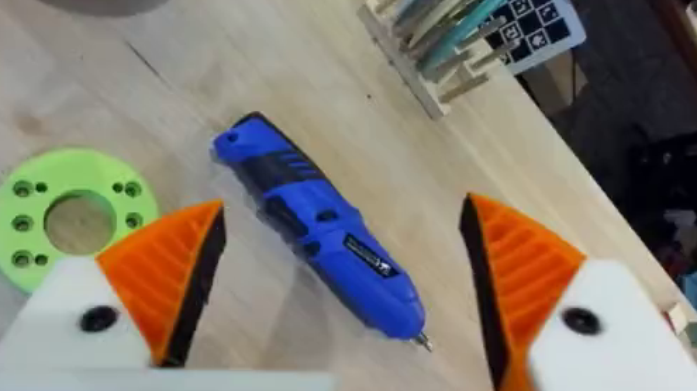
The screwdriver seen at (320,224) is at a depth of 355 mm.
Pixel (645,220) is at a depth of 2389 mm.
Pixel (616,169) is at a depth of 2537 mm.
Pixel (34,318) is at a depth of 117 mm.
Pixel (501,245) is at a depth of 157 mm.
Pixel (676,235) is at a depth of 2227 mm.
